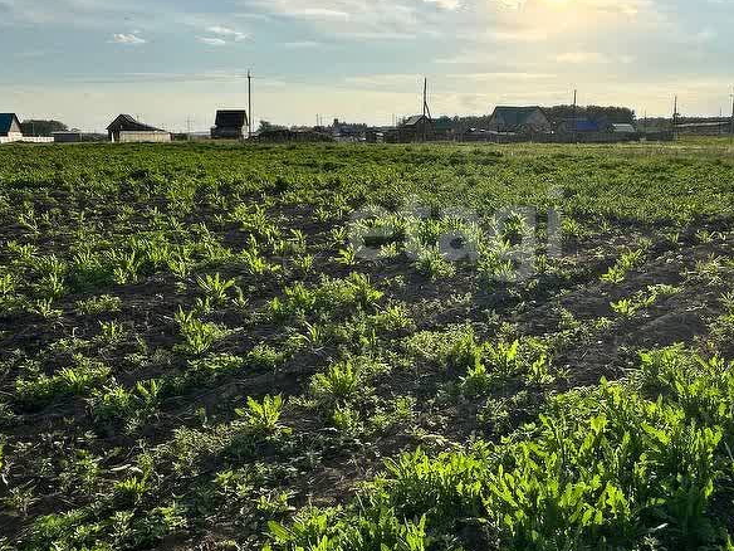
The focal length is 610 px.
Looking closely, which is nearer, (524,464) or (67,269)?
(524,464)

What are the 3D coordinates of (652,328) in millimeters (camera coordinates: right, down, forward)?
(3552, 655, 7117)

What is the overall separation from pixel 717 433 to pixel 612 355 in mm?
2649

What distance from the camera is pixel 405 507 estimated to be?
4.16m

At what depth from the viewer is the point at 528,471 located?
13.4 feet

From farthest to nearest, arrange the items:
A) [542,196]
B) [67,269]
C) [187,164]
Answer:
[187,164] > [542,196] > [67,269]

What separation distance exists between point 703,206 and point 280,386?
44.1 ft

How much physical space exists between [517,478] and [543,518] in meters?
0.41

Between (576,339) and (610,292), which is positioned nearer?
(576,339)

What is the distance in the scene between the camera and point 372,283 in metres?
9.78

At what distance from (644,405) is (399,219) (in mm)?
9109

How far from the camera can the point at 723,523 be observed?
11.3 feet

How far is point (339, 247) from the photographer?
39.1ft

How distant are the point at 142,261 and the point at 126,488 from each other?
6521 mm

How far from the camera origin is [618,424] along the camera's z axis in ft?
15.1

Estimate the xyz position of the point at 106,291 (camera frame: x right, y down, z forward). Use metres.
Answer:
(-3.73, 0.19, 9.77)

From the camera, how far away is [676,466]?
3938 mm

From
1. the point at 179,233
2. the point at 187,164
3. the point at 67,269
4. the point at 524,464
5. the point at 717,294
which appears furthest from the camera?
the point at 187,164

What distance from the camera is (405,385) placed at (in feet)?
20.8

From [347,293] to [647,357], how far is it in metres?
4.33

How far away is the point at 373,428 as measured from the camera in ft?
18.3

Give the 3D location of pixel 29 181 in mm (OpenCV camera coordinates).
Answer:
(-10319, -3045, 20892)

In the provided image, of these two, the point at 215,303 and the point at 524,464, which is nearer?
the point at 524,464
